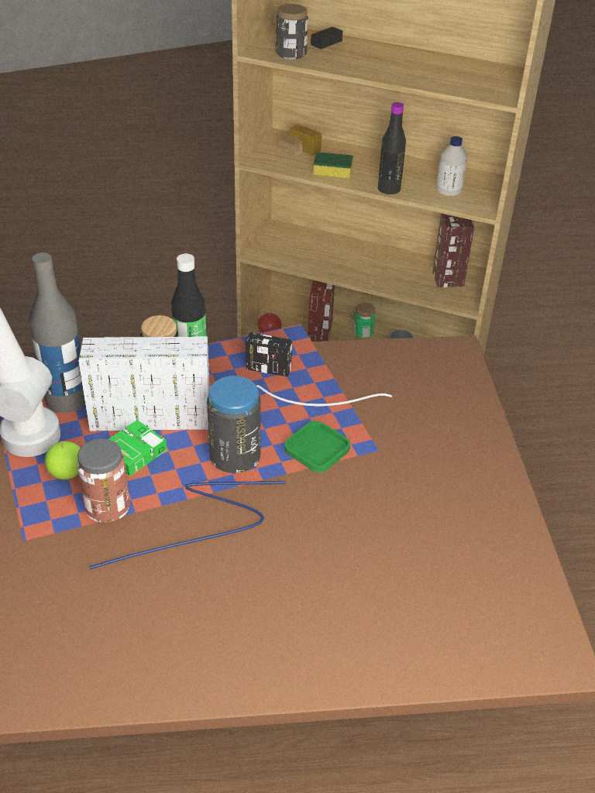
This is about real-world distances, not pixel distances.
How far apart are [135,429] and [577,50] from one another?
13.027 ft

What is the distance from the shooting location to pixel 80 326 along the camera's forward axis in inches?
119.76

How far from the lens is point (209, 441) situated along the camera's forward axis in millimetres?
1598

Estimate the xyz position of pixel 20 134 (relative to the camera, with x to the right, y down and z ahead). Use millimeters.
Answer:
(-1137, -1077, 3980)

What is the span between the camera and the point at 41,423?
1624mm

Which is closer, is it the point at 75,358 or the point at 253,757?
the point at 75,358

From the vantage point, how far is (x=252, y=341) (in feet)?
5.794

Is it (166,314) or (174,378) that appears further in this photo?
(166,314)

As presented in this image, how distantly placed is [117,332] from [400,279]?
91.0cm

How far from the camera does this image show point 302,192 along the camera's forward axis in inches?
112.67

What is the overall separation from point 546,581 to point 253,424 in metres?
0.512

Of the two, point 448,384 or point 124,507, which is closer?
point 124,507

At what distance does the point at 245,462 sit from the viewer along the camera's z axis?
1.596 meters

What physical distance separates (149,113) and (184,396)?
2.829m

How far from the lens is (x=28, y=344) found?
116.89 inches

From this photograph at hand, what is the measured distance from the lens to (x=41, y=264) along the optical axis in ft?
5.019

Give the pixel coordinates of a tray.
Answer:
(317, 446)

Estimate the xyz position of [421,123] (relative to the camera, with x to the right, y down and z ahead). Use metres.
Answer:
(0.332, -0.729, 2.589)
